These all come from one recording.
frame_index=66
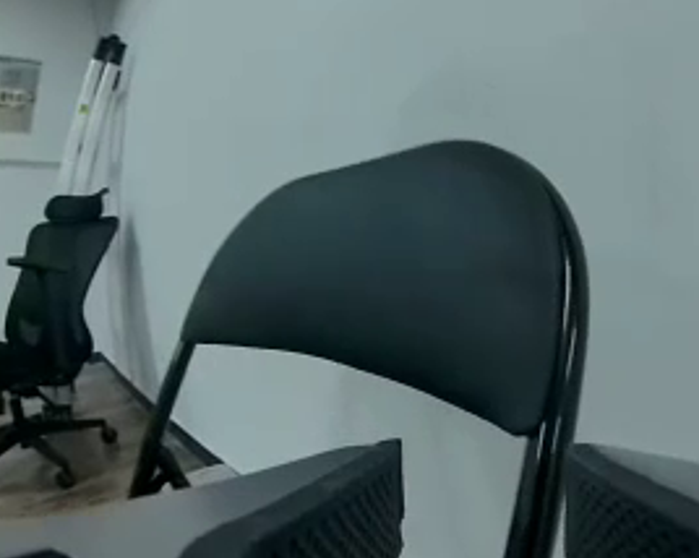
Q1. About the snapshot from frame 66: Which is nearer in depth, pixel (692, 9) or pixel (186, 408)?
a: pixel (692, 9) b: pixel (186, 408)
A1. a: pixel (692, 9)

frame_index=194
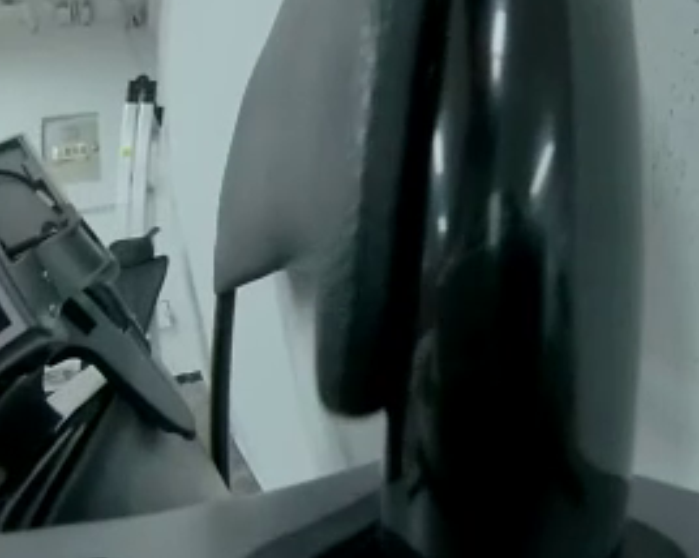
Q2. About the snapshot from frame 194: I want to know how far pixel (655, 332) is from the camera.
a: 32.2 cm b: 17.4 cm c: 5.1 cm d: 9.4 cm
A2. d: 9.4 cm

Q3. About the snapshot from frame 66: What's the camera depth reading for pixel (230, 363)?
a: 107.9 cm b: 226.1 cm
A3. a: 107.9 cm

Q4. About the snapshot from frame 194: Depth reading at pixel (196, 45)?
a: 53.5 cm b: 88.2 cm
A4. b: 88.2 cm

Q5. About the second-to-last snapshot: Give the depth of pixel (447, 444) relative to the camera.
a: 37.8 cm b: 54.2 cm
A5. b: 54.2 cm

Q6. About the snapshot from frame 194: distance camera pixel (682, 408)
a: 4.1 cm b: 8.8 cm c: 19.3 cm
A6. b: 8.8 cm

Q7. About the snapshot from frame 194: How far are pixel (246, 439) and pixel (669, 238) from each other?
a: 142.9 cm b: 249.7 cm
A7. a: 142.9 cm

